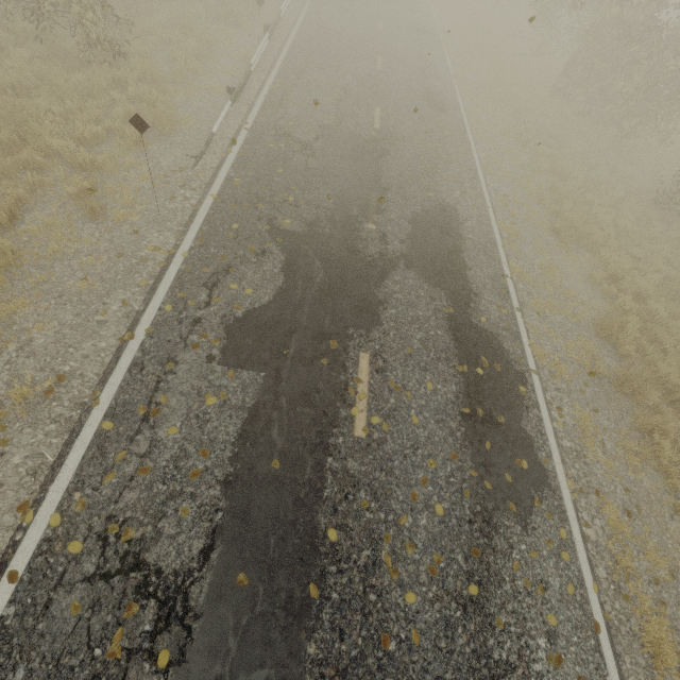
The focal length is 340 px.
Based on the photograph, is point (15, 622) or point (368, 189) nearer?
point (15, 622)

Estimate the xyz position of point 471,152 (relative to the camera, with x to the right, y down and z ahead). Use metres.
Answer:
(4.56, -6.51, 11.80)

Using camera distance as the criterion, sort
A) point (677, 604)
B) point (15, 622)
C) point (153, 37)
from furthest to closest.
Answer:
point (153, 37) > point (677, 604) > point (15, 622)

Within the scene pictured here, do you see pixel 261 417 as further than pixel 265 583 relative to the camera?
Yes

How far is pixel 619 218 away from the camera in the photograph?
37.8 ft

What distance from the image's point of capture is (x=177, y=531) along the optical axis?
4.04m

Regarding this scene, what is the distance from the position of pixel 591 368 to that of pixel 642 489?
8.33 feet

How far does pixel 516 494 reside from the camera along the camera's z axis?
5352mm

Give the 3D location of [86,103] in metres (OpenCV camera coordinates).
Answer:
(-5.99, -5.58, 8.03)

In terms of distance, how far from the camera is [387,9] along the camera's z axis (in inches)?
742

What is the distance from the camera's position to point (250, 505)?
4344 mm

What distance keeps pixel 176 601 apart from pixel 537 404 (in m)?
6.42

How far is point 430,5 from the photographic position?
73.5 ft

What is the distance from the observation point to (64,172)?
23.0 ft

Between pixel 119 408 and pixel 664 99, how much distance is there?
21.3 metres

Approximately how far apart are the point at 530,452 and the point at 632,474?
2.21 m

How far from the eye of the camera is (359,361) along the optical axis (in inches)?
232

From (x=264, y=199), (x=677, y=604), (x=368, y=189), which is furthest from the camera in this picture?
(x=368, y=189)

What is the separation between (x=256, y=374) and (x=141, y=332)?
6.36ft

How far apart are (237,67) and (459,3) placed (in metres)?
24.4

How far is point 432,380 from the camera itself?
19.9 feet

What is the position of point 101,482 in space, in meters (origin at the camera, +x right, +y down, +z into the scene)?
(-2.92, 1.75, 4.16)
